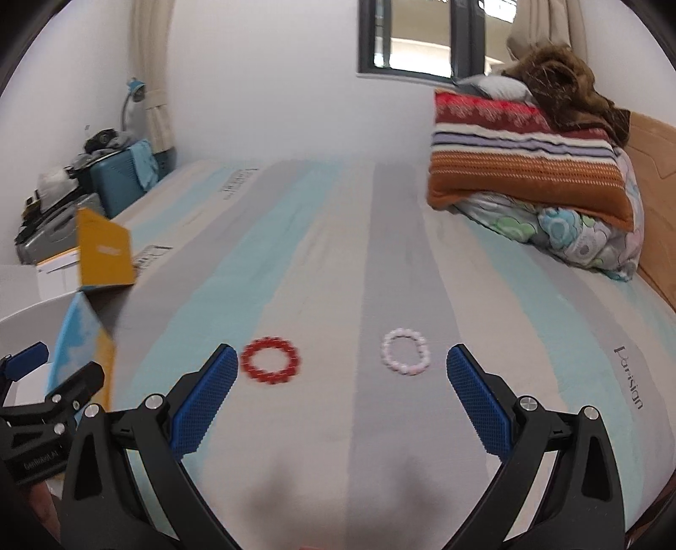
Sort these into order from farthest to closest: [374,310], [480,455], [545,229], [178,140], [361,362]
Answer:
1. [178,140]
2. [545,229]
3. [374,310]
4. [361,362]
5. [480,455]

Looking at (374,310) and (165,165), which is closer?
(374,310)

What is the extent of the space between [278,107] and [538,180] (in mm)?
1037

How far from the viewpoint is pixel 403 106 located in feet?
3.001

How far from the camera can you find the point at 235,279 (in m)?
0.449

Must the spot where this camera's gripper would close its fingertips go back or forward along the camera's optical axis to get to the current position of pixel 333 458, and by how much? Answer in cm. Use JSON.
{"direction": "forward", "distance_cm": 8.1}

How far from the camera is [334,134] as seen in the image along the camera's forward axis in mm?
1011

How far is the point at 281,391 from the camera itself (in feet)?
0.891

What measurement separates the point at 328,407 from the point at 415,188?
2.612ft

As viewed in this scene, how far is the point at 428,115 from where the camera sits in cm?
92.1

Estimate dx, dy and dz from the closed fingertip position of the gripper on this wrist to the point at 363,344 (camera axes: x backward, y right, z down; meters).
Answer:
(-0.205, 0.023, 0.053)

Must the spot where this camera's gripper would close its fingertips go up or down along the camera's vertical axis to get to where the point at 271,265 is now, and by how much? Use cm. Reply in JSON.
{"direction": "up", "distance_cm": 5.7}

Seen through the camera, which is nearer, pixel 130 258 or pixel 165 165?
pixel 130 258

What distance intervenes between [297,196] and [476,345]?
666 millimetres

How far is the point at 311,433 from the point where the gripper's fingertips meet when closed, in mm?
166

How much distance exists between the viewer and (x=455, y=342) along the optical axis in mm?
336

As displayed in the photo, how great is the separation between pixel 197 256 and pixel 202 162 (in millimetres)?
830

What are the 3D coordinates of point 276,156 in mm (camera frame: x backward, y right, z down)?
(-1080, -318, -550)

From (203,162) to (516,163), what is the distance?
4.194ft

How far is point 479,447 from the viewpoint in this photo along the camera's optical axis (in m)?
0.209

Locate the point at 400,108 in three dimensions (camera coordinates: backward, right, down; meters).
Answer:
(-0.919, 0.232, -0.709)

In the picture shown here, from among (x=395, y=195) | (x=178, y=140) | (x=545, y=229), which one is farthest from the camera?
(x=178, y=140)

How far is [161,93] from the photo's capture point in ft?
2.616

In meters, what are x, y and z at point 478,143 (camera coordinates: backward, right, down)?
(-0.613, 0.387, -0.385)

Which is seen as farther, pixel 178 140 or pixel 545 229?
pixel 178 140

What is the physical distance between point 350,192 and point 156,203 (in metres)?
0.732

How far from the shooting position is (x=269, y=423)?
0.776ft
